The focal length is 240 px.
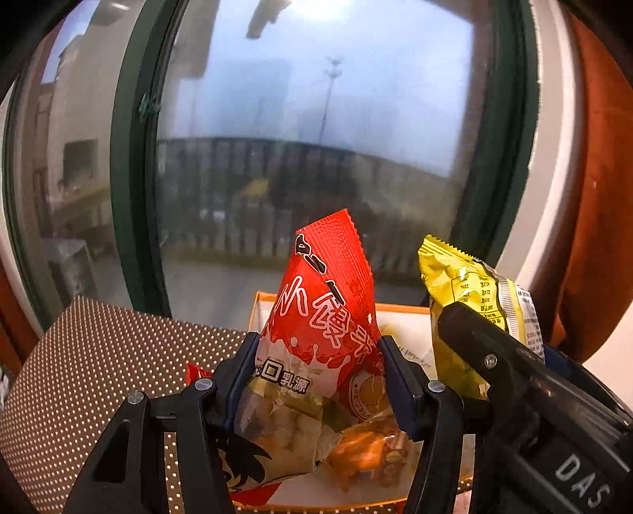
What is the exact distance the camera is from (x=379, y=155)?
0.442 meters

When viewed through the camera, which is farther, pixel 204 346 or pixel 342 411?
pixel 204 346

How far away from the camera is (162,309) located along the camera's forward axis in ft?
1.846

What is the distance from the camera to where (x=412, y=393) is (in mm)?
74

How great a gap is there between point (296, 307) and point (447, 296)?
0.257 feet

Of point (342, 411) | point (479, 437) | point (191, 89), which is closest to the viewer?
point (479, 437)

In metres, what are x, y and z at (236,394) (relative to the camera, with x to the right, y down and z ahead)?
(-0.031, 0.044, 0.079)

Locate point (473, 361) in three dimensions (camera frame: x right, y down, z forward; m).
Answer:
(0.062, 0.034, 0.080)

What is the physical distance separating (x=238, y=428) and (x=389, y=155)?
508 mm

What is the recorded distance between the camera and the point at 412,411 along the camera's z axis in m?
0.071

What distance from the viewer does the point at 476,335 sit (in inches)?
3.26

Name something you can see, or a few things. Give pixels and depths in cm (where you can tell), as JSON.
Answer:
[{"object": "red snack packet", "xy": [320, 316], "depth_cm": 10.6}, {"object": "orange box", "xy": [339, 503]}, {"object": "brown dotted tablecloth", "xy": [90, 363]}, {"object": "yellow packet", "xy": [462, 289], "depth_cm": 11.3}]

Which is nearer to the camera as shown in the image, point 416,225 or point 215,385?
point 215,385

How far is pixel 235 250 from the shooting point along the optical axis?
1.742ft

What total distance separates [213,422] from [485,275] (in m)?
0.142

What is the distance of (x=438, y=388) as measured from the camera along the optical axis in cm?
7.3

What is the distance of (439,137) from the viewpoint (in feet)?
1.374

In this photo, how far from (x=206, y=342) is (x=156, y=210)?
343 millimetres
